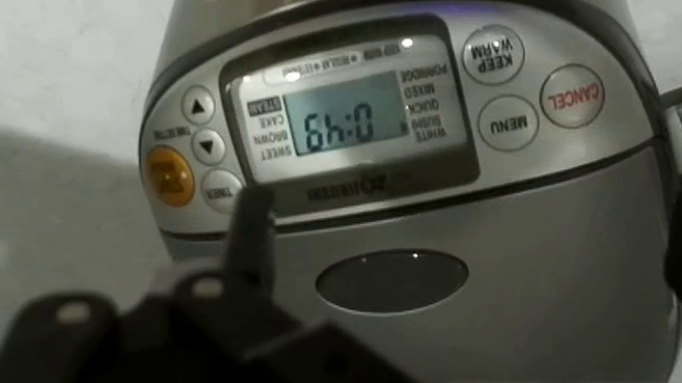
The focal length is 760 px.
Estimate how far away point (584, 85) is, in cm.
25.8
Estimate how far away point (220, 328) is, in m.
0.106
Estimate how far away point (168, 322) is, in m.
0.112
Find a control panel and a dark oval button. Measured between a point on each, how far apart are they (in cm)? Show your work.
Control panel: at (382, 110), depth ~ 26.7 cm
Dark oval button: at (391, 279), depth ~ 28.8 cm
Offset in the image plane ~ 6.4 cm
Depth offset = 28.8 - 26.7 = 2.1 cm
Straight-line distance = sqrt(offset in the image plane**2 + depth offset**2) = sqrt(6.4**2 + 2.1**2) = 6.7 cm
